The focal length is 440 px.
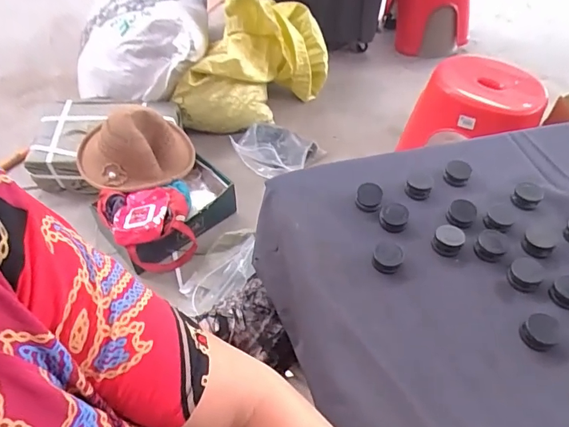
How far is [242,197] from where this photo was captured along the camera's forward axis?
1.259 metres

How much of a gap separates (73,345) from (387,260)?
0.339 meters

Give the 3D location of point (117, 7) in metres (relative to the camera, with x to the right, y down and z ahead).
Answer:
(-0.504, -0.623, 1.334)

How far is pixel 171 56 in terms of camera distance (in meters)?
1.181

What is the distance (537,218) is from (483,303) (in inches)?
6.04

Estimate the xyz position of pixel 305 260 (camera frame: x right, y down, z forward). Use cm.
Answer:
(2.4, 5.3, 49.7)

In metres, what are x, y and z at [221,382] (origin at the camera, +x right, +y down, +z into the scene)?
(-0.042, 0.113, 0.296)

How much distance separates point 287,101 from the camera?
1595 millimetres

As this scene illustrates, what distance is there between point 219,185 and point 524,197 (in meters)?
0.750

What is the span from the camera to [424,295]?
18.72 inches

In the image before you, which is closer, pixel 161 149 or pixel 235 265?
pixel 235 265

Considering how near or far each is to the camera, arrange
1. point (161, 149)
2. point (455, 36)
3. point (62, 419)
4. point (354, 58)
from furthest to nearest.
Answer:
point (455, 36), point (354, 58), point (161, 149), point (62, 419)

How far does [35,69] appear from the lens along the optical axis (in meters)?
1.628

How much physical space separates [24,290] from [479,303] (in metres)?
0.425

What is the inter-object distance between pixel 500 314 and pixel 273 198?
28.5cm

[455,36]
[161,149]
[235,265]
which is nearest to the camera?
[235,265]

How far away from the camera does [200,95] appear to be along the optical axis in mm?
1298

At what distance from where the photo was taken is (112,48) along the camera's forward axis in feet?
4.182

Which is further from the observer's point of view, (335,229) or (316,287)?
(335,229)

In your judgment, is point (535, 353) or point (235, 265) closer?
point (535, 353)

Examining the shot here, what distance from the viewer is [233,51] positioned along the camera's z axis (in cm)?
134.0

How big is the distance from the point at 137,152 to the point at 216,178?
0.204 metres

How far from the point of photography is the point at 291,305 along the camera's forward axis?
20.10 inches
